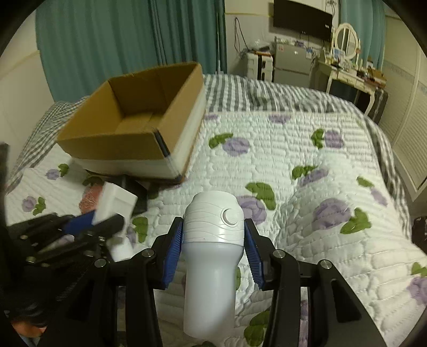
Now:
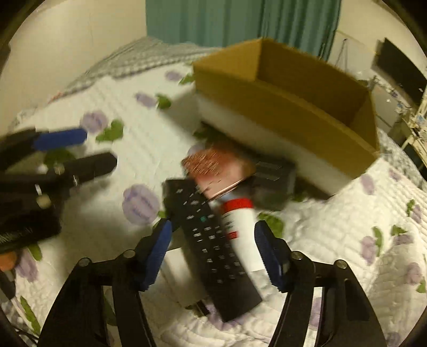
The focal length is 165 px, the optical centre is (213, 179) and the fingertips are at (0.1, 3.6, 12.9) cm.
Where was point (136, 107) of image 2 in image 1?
[48, 182]
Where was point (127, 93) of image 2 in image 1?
[41, 174]
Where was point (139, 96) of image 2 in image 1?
[48, 173]
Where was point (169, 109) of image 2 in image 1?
[67, 172]
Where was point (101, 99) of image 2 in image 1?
[28, 187]
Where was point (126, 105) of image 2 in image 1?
[42, 185]
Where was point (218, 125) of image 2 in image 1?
[89, 171]
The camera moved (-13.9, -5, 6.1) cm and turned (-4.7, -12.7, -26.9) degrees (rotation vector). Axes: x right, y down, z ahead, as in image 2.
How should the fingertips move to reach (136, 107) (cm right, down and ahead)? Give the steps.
In image 1: (48, 182)
Lens distortion: too large to triangulate
Depth ≈ 21.1 cm
Right of the camera ≈ -11.6 cm
Down from the camera ≈ -10.8 cm
Offset = (right, down, depth) - fingertips = (-11.6, -10.8, 21.1) - (0.1, 3.6, 12.9) = (-11.7, -14.4, 8.2) cm
Between the fingers? no
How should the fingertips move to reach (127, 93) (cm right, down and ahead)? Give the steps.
In image 1: (41, 174)
Lens distortion: too large to triangulate
Depth ≈ 21.7 cm
Right of the camera ≈ -14.2 cm
Down from the camera ≈ -14.2 cm
Offset = (right, down, depth) - fingertips = (-14.2, -14.2, 21.7) - (0.1, 3.6, 12.9) = (-14.3, -17.8, 8.8) cm
Between the fingers? no
